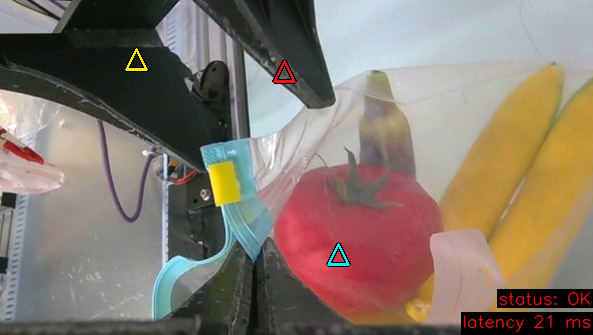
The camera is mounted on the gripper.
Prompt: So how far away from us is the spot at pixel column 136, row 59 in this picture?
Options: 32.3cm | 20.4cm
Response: 20.4cm

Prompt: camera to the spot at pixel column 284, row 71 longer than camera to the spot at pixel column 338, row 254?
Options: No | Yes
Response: No

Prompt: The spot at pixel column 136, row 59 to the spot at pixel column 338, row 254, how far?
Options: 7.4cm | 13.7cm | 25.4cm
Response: 13.7cm

